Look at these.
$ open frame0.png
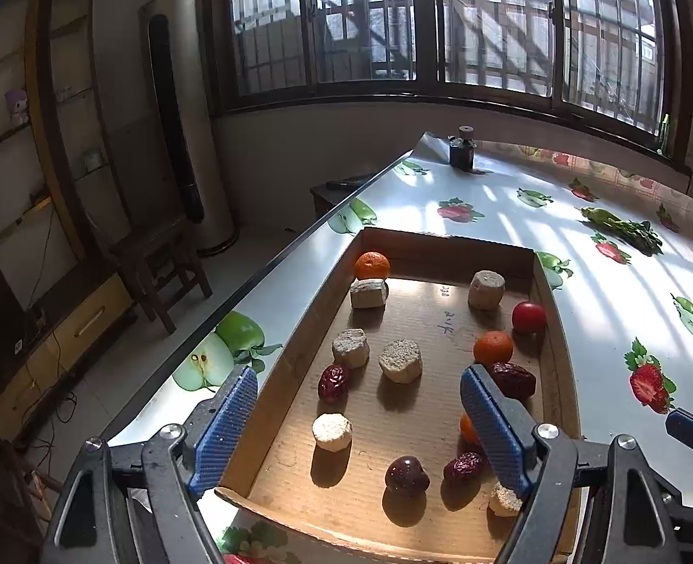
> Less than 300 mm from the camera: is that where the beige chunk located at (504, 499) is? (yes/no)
yes
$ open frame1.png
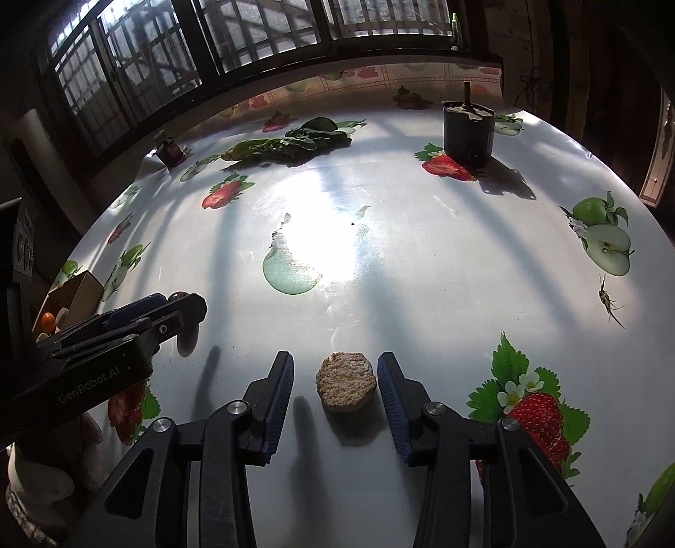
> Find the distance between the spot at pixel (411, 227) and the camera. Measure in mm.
178 mm
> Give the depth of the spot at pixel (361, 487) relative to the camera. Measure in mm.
91 mm
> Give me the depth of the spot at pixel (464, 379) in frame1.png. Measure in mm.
110 mm
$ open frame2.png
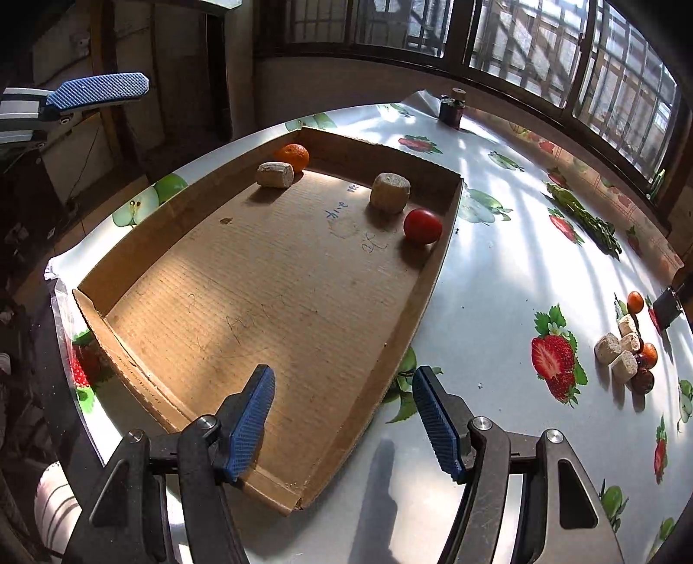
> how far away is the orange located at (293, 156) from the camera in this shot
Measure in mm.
247 mm
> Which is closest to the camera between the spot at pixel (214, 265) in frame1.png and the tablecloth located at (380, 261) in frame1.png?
the tablecloth located at (380, 261) in frame1.png
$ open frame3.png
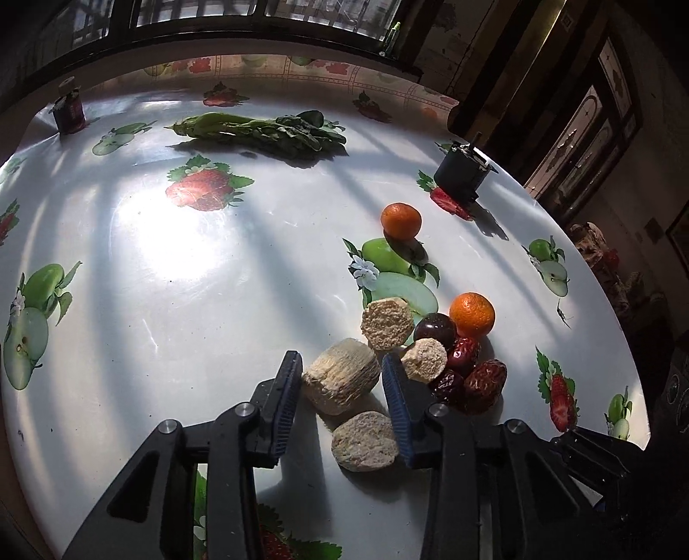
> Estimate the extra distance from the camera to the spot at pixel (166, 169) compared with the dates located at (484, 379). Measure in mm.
50 mm
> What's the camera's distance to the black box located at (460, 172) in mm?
267 mm
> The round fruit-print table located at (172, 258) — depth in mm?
135 mm
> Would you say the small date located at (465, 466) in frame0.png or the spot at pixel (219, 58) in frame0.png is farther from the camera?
the spot at pixel (219, 58) in frame0.png
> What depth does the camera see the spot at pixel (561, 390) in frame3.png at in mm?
169 mm
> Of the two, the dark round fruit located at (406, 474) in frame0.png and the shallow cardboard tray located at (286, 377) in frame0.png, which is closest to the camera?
the dark round fruit
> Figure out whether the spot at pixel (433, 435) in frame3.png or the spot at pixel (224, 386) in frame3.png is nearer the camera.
the spot at pixel (433, 435) in frame3.png
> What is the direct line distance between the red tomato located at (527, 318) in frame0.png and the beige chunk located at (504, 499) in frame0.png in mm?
155 mm
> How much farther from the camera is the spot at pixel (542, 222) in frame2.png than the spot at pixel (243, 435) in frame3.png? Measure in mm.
201 mm
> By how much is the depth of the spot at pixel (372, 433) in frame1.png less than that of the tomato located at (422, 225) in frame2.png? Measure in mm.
90 mm
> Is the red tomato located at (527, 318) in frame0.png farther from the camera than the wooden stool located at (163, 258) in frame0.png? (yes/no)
no
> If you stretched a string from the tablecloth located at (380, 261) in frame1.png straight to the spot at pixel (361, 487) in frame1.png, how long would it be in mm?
131 mm
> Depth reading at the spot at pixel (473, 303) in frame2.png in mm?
180 mm
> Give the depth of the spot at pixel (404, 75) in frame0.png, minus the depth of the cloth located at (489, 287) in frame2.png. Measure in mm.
1018 mm
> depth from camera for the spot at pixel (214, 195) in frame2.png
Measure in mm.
214 mm
